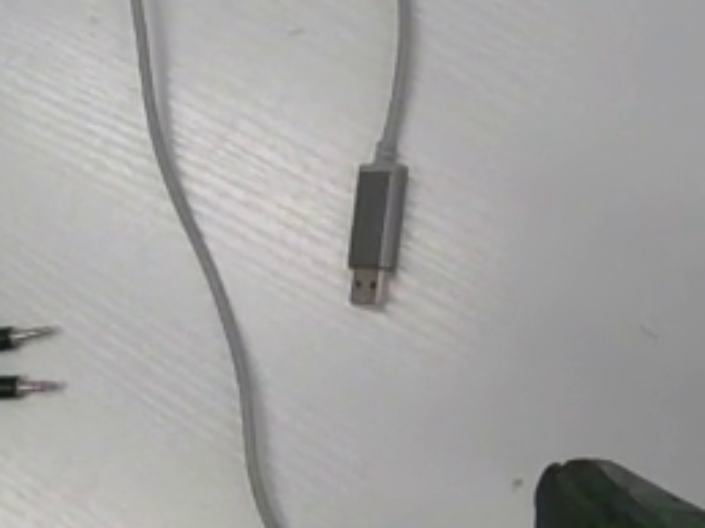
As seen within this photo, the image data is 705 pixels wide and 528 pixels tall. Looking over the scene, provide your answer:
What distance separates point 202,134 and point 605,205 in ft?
0.455

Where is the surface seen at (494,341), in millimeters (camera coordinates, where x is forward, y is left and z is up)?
(400, -46, -26)

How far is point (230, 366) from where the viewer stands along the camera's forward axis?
402 mm

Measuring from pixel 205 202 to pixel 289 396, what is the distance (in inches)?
2.89

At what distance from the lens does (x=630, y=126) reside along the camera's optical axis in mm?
407

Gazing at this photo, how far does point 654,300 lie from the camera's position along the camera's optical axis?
1.311 feet

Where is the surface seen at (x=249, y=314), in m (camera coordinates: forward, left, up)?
(0.404, 0.036, -0.018)

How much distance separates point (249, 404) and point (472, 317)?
80 millimetres

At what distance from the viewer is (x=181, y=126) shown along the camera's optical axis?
41.3cm

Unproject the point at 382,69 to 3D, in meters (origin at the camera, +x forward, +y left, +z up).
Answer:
(0.413, -0.009, 0.067)

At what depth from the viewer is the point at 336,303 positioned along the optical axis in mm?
403

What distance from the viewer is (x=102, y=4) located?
16.52 inches

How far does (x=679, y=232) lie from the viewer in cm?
40.2

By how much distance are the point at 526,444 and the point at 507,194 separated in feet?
0.275

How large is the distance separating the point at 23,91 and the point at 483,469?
209mm

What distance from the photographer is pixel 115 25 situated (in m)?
0.418

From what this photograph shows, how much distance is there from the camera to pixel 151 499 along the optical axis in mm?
398

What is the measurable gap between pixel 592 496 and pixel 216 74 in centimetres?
30.7
